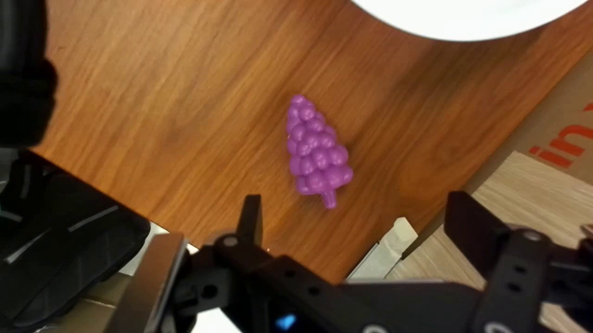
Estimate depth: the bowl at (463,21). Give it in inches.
7 in
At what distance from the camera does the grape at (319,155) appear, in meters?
0.23 m
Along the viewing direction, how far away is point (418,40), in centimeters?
24 cm
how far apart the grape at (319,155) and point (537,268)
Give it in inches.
6 in
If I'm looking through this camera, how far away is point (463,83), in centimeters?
25 cm
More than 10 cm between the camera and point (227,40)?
Yes
